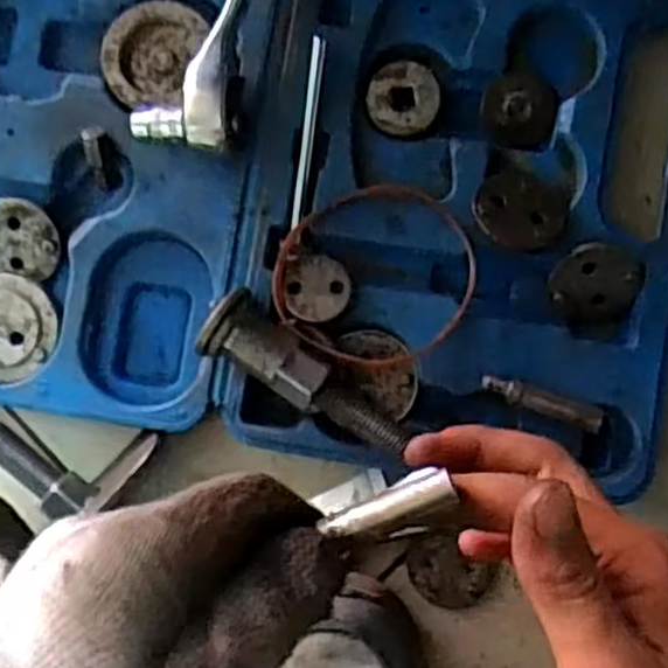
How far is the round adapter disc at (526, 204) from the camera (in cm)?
38.7
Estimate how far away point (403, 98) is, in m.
0.400
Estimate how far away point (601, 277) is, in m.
0.393
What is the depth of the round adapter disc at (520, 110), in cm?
40.5
